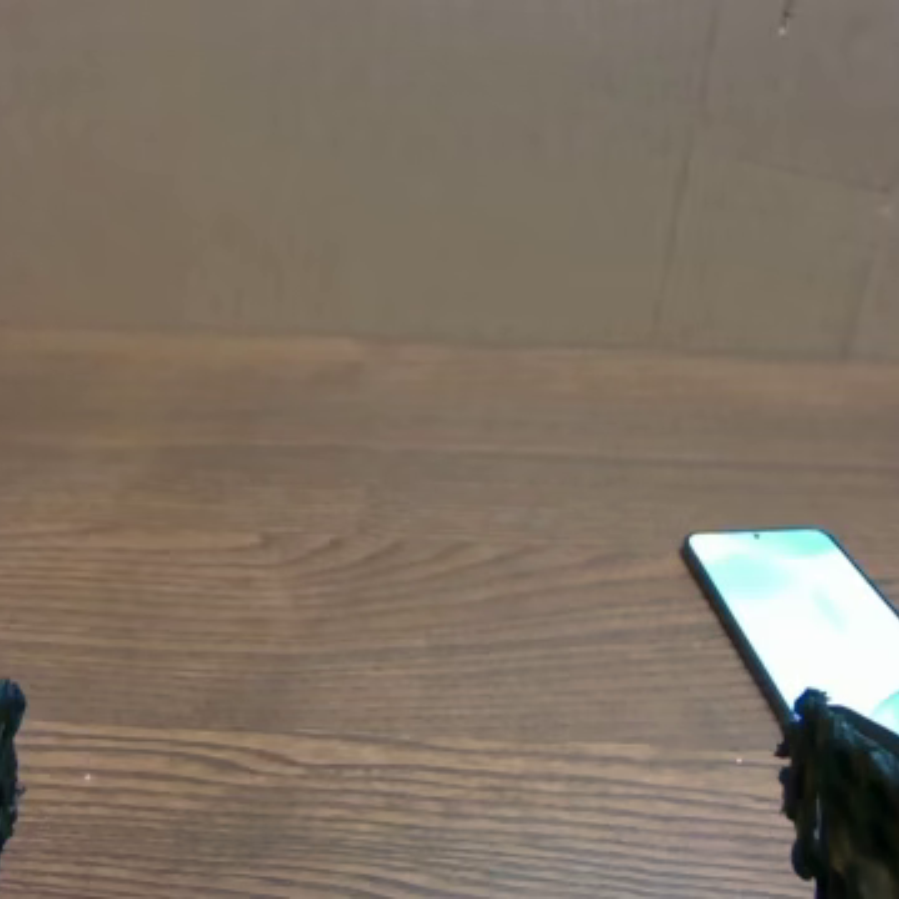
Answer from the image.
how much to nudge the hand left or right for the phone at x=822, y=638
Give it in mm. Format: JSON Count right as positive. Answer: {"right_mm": 172}
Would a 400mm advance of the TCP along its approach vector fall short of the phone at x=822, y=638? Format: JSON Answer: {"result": false}
